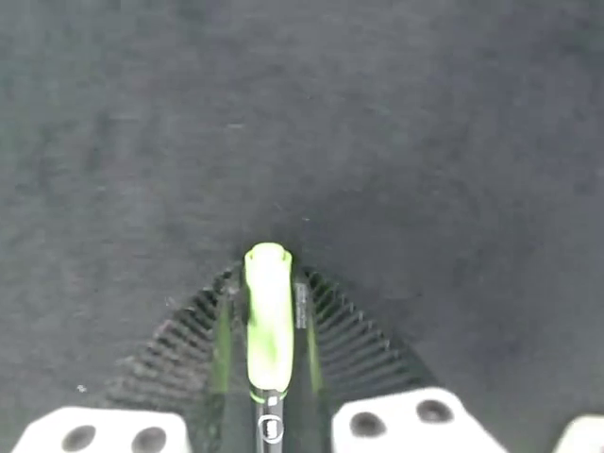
Query: Please report the distance between the lens and the small green stick @ (267, 330).
Options: 4.8 inches | 9.0 inches
Result: 4.8 inches
Query: please estimate depth for pixel (105, 280)
Options: 3.1 inches | 7.4 inches | 4.8 inches
Result: 4.8 inches
Query: For my depth test, please say which of pixel (121, 340) and pixel (203, 59) is the farther object.
Options: pixel (203, 59) | pixel (121, 340)
Result: pixel (121, 340)
Query: Do you think pixel (72, 278) or pixel (568, 364) is closer to the camera?
Options: pixel (568, 364) | pixel (72, 278)
Result: pixel (72, 278)
Query: Can you tell how far pixel (371, 207) is from the camera?
Options: 8.3 inches | 4.8 inches
Result: 4.8 inches
Query: What depth does the camera see pixel (73, 203) at?
Options: 2.0 inches | 4.4 inches | 0.9 inches | 0.4 inches
Result: 4.4 inches
Query: How long would a straight line from pixel (371, 207) to the small green stick @ (267, 330) be?
Options: 1.8 inches | 0.5 inches | 0.9 inches | 0.2 inches
Result: 1.8 inches
